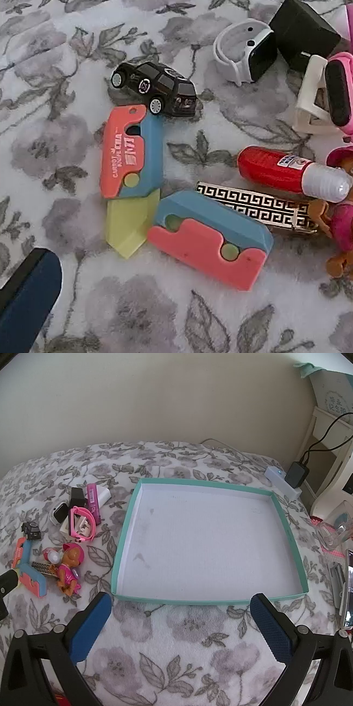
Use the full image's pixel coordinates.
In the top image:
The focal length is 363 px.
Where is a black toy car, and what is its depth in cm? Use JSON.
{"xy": [156, 87], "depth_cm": 25.6}
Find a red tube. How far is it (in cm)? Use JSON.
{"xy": [284, 169], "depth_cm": 21.1}
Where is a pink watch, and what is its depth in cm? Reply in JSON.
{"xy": [352, 98], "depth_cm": 22.5}
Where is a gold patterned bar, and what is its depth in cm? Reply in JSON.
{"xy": [252, 207], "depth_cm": 22.3}
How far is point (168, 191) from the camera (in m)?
0.249
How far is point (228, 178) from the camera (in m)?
0.250
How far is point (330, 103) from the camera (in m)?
0.236
